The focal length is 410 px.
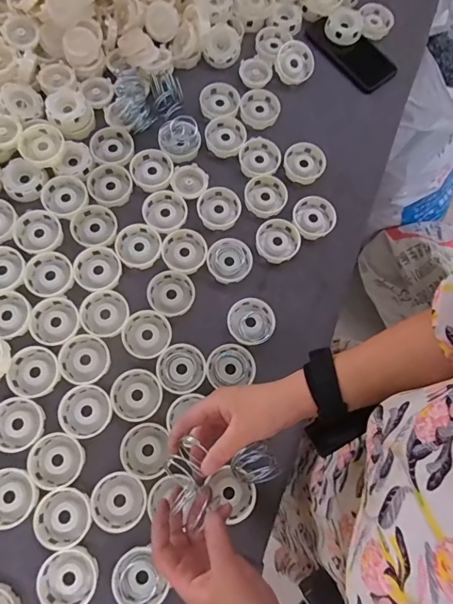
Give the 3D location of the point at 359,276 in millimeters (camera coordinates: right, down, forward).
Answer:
(345, -66, 1064)

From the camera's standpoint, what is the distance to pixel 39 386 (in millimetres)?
504

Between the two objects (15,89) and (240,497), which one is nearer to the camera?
(240,497)

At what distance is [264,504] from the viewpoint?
0.490 meters

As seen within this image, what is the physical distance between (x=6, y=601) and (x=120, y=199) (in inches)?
19.10

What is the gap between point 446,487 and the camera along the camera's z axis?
21.9 centimetres

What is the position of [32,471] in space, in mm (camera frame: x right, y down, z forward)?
(-223, 195, 472)

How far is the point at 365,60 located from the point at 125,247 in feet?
1.495

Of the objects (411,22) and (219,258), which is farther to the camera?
(411,22)

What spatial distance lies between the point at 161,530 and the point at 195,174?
0.443 m

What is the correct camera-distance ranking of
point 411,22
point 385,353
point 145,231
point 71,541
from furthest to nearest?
point 411,22 > point 145,231 > point 71,541 > point 385,353

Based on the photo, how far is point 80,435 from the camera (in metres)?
0.490

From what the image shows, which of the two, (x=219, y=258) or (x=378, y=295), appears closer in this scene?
(x=219, y=258)

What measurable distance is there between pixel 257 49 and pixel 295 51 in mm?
60

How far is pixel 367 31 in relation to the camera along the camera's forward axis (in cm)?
62.6

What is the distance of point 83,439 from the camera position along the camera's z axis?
490mm

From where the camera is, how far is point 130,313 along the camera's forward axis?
0.531 metres

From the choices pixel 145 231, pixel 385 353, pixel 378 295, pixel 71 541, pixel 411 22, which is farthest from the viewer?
pixel 378 295

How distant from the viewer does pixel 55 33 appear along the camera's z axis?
1.950ft

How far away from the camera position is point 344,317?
113.8 centimetres

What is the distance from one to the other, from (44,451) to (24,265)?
0.238m

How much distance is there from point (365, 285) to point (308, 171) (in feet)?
1.760

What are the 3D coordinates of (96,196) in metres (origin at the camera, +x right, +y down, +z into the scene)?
(-0.182, -0.147, 0.573)
